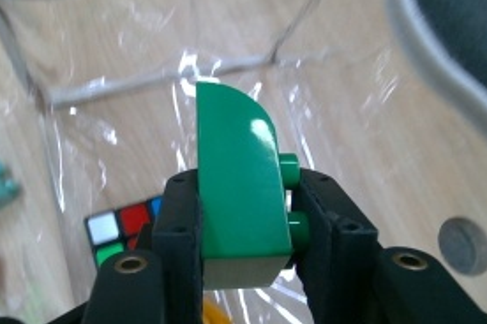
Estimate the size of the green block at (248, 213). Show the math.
Physical span ≈ 5.3 cm
Endpoints: (246, 96), (250, 286)
Apparent span = √((250 − 246)² + (286 − 96)²) = 190 px
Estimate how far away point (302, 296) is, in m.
0.28
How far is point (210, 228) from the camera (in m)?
0.09
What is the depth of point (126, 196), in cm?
28.0
